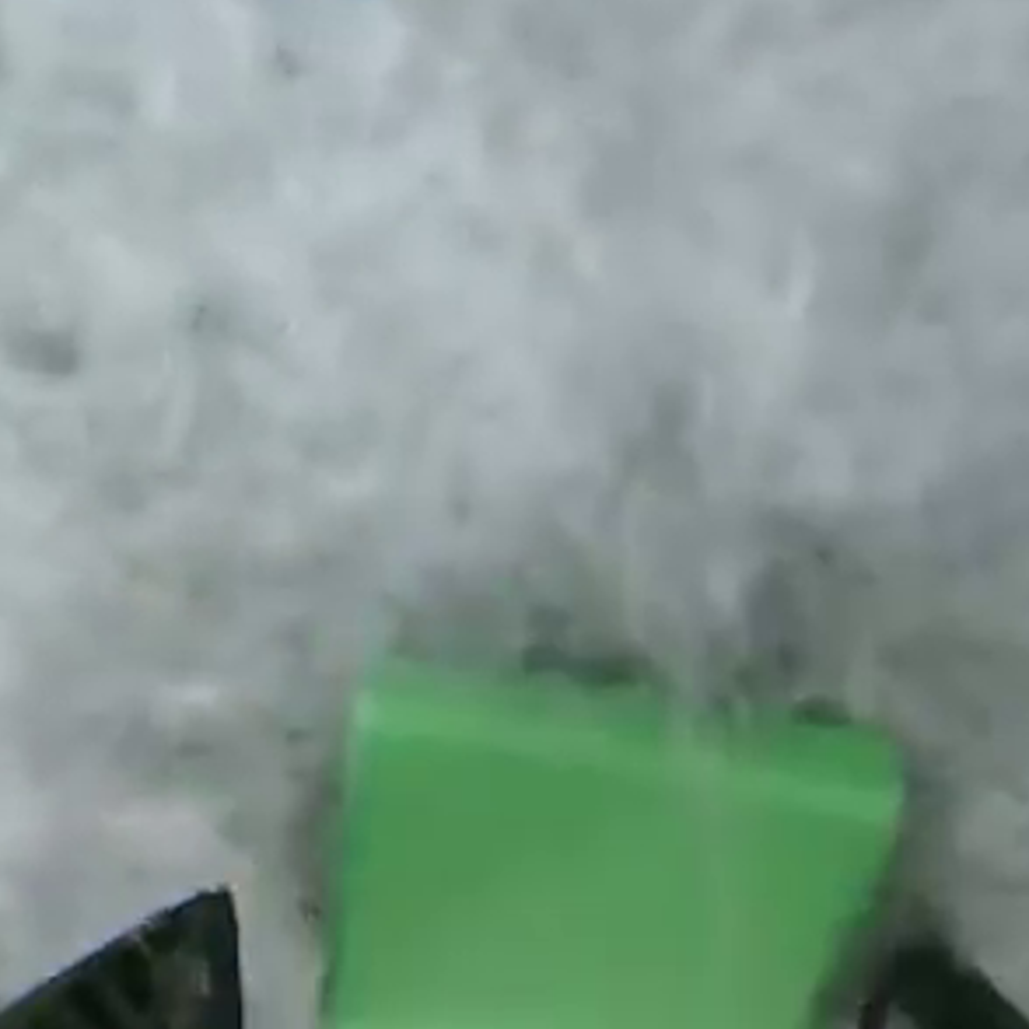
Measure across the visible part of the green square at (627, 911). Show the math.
True size ≈ 3.6 cm
Opposite edges: (339, 865), (844, 947)
Size in the image = √((844 − 339)² + (947 − 865)²) = 512 px
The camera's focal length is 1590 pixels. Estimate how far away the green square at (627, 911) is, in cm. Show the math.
Distance = focal length × true size / size in the image = 1590 × 3.6 / 512 = 11.2 cm
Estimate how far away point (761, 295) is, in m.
0.091
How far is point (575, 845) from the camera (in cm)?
11.2
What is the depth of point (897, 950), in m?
0.116
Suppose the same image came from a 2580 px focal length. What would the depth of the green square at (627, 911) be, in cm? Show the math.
Distance = focal length × true size / size in the image = 2580 × 3.6 / 512 = 18.1 cm
